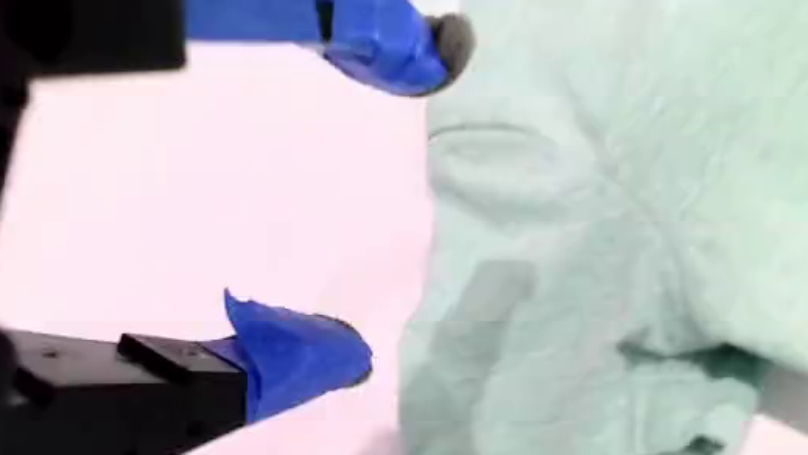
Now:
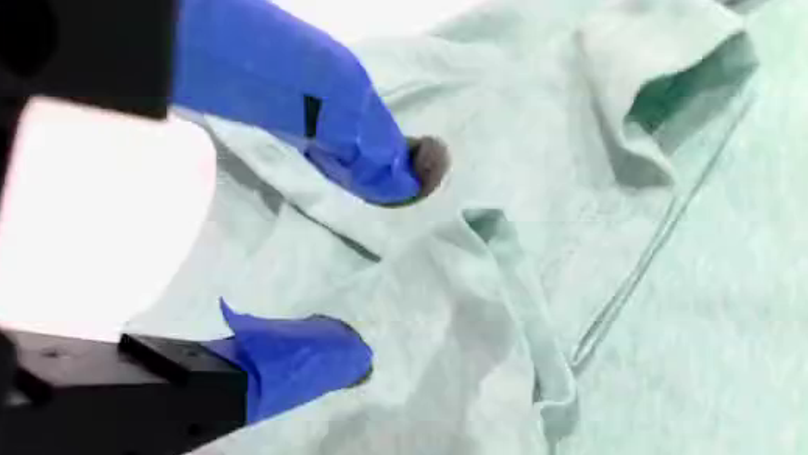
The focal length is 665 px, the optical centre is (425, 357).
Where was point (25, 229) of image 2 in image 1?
[282, 124]
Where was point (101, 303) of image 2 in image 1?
[351, 182]
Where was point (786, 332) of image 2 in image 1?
out of view
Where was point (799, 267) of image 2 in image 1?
out of view
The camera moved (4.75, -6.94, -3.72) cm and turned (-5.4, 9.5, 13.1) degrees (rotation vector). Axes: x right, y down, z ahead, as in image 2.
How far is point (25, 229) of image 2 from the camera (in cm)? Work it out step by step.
Same point in image 1: (282, 124)
Lens distortion: too large to triangulate
Depth by eye ≈ 37.6 cm
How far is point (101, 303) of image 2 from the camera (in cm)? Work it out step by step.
Same point in image 1: (351, 182)
Lens distortion: too large to triangulate
Depth by eye ≈ 31.3 cm
